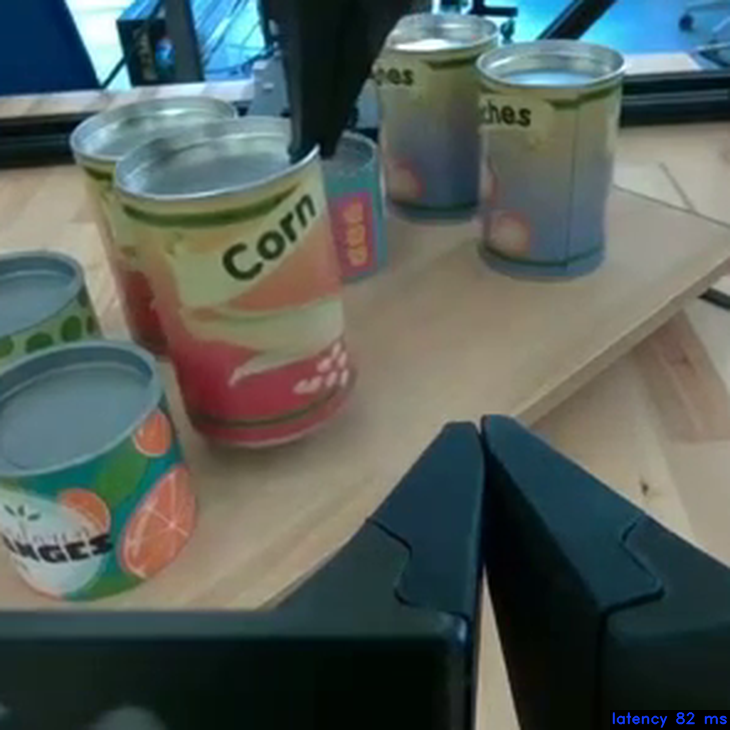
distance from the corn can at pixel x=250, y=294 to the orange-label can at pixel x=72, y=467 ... 3.0 in.
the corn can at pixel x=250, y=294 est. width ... 2.7 in.
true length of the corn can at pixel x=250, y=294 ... 4.7 in.
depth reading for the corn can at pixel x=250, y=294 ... 10.3 in.
